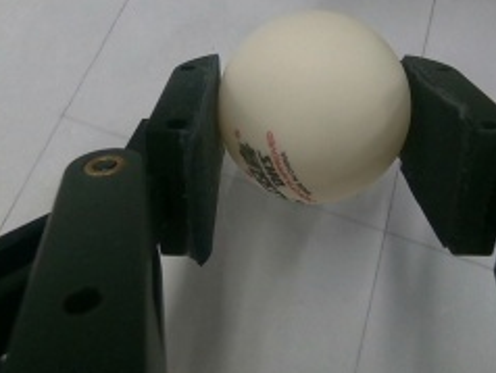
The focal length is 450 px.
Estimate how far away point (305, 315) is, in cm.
11.2
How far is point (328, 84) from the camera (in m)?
0.073
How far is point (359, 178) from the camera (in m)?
0.080
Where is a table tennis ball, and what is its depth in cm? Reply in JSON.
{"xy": [313, 86], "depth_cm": 7.3}
